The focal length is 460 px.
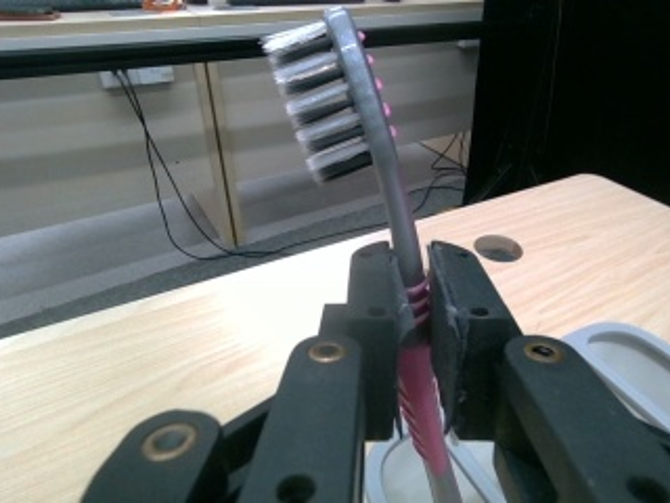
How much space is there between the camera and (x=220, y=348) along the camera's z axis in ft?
1.16

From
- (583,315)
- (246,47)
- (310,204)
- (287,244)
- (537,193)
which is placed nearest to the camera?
(583,315)

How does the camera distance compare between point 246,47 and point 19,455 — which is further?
point 246,47

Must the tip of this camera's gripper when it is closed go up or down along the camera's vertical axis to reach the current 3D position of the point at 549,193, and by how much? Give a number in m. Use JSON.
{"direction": "up", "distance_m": 0.080}

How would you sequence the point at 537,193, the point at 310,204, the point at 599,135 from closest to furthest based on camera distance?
the point at 537,193 → the point at 599,135 → the point at 310,204

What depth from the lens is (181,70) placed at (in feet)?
4.14

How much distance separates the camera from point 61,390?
0.33m

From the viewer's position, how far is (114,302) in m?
1.38

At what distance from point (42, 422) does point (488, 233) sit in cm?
41.7

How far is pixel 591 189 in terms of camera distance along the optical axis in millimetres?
562

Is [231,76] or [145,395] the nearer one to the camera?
[145,395]

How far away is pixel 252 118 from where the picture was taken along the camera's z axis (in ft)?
4.71

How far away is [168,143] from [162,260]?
0.43 m

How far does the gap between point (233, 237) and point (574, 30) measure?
4.171 feet

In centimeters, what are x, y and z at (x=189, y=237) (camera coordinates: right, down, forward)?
(-48.9, -4.6, 157.6)

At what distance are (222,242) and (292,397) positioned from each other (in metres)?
1.62

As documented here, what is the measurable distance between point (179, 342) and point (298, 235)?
4.589ft

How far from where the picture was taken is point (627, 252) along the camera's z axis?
44.8 cm

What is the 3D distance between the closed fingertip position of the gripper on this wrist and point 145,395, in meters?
0.27

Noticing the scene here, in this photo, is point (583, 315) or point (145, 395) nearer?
point (145, 395)

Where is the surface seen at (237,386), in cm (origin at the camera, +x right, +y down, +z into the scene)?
(-6.8, 9.5, 32.4)

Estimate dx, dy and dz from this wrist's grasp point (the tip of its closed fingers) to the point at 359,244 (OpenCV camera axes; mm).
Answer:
(8, -15, 354)

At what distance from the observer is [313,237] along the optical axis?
1.74 m

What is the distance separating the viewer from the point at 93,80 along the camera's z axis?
1171mm

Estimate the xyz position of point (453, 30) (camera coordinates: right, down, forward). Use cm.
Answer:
(31.8, -59.2, 119.4)

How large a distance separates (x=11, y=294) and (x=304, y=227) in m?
0.96

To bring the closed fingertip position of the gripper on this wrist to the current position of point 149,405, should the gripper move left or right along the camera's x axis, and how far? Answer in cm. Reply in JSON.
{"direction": "left", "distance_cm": 14.1}
